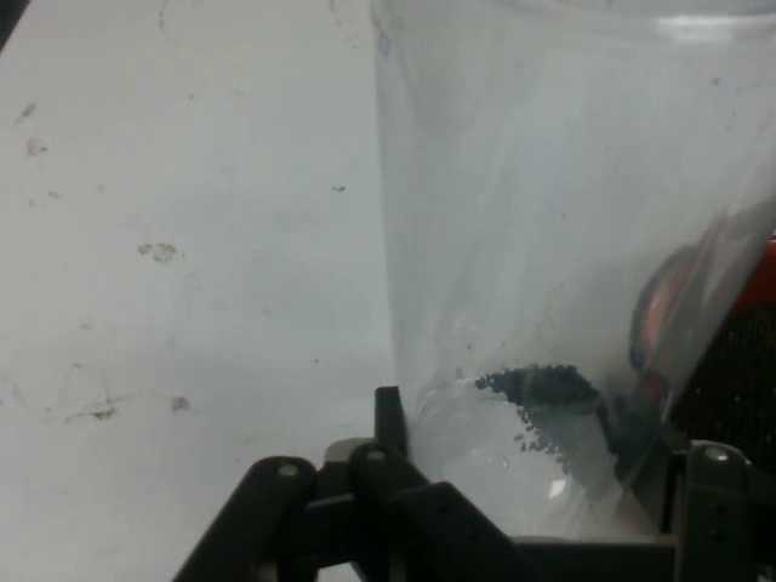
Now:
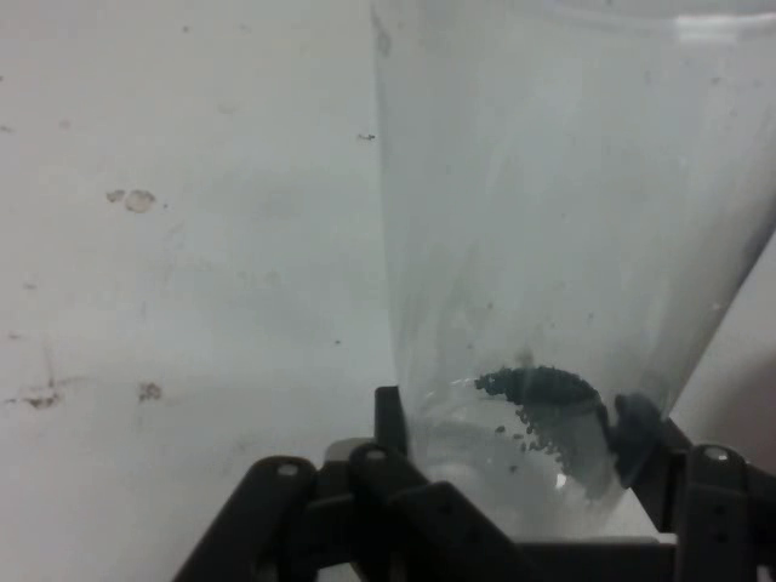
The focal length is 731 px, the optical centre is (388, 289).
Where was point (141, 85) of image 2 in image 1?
[158, 149]
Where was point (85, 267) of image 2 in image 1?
[126, 308]
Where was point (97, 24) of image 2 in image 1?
[118, 94]
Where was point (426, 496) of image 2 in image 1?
on the gripper
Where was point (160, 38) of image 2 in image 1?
[171, 105]
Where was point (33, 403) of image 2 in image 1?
[97, 415]
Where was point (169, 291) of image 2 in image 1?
[190, 325]
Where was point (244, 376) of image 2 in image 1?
[248, 390]
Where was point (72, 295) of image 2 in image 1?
[118, 331]
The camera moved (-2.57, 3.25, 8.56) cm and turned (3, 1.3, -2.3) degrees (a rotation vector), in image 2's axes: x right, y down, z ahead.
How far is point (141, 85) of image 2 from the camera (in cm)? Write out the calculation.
Match in image 1: (158, 149)
Lens distortion: small
Corrected for the turn = (158, 149) rotated by (-3, -1.3, 2.3) degrees = (147, 178)
Disparity in y = 178 - 85 = 93 px
Pixels from centre = 178 - 289 = -111 px
Depth = (focal length * move down - pixels from centre * move ahead) / disparity = (731 * 3.25 - (-111) * 8.56) / 93 = (2375.75 - (-950.16)) / 93 = 3325.91 / 93 = 35.8 cm
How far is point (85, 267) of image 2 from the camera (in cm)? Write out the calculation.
Match in image 1: (126, 308)
Lens distortion: small
Corrected for the turn = (126, 308) rotated by (-3, -1.3, 2.3) degrees = (105, 336)
Disparity in y = 336 - 267 = 69 px
Pixels from centre = 336 - 289 = 47 px
Depth = (focal length * move down - pixels from centre * move ahead) / disparity = (731 * 3.25 - 47 * 8.56) / 69 = (2375.75 - 402.32) / 69 = 1973.43 / 69 = 28.6 cm
